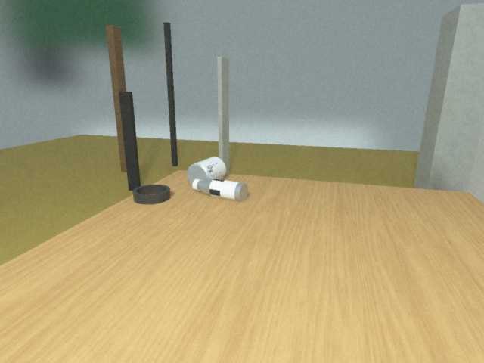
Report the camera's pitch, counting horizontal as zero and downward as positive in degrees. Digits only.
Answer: 17
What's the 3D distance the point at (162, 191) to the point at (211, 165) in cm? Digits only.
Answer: 15.9
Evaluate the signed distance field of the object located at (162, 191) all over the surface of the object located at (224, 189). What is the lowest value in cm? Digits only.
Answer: 6.0
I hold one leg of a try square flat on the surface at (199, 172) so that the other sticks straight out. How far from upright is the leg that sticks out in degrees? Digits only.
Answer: 90
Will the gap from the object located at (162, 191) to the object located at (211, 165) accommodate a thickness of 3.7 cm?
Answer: Yes
